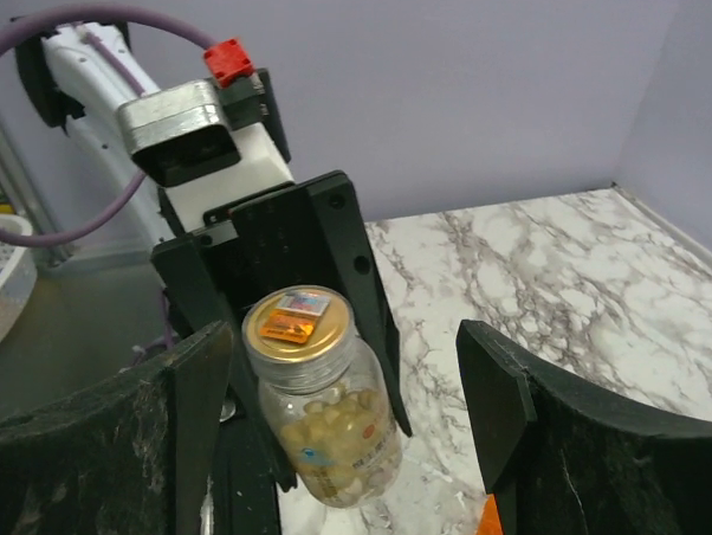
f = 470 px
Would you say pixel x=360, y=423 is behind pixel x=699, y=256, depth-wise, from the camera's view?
no

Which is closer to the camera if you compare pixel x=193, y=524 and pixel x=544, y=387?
pixel x=544, y=387

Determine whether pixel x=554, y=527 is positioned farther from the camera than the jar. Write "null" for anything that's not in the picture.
no

